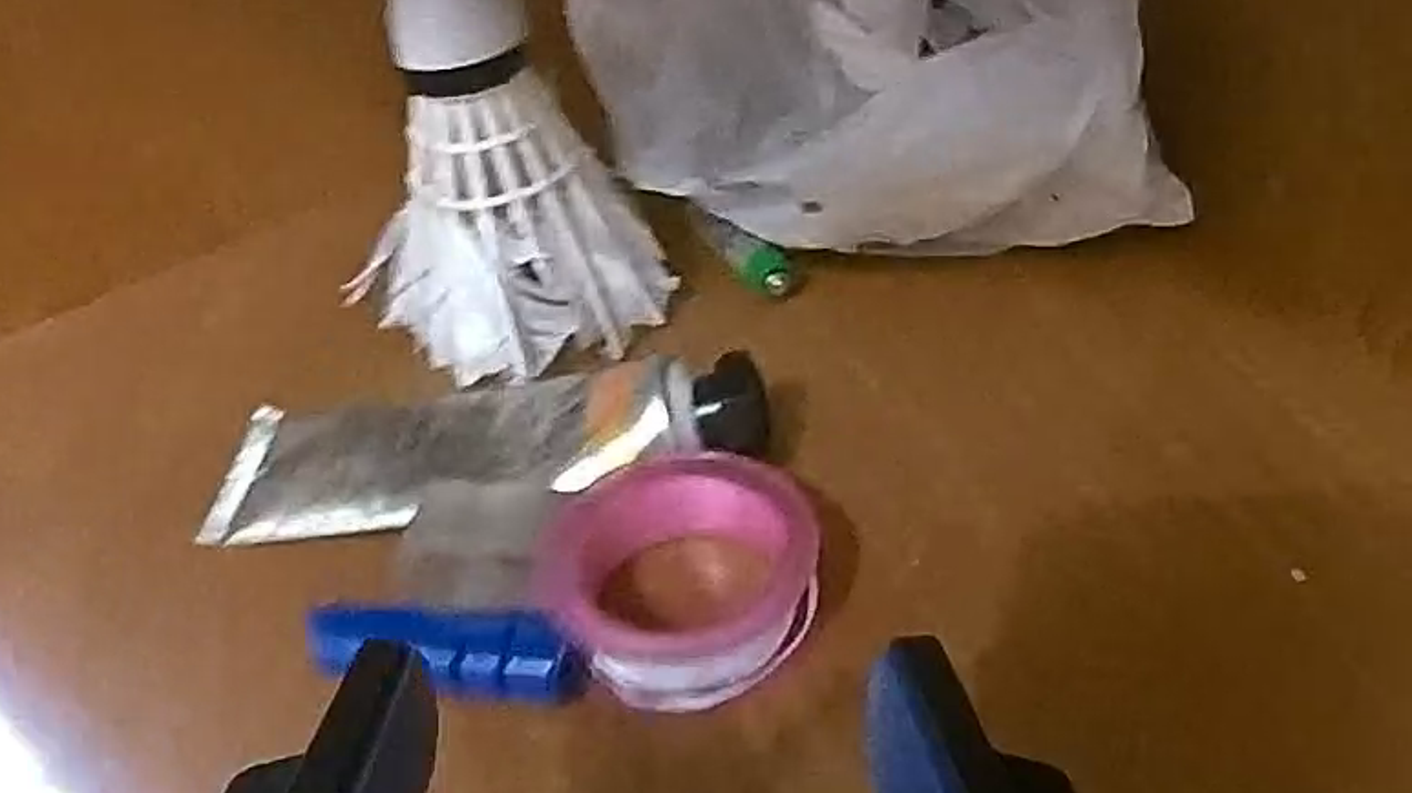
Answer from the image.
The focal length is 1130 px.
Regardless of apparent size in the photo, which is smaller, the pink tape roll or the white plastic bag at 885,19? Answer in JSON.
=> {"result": "pink tape roll"}
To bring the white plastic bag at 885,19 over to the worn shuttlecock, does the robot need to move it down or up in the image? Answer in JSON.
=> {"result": "down"}
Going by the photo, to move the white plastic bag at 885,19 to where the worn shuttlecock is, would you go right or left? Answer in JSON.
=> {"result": "left"}
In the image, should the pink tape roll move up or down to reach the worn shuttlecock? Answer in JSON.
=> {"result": "up"}
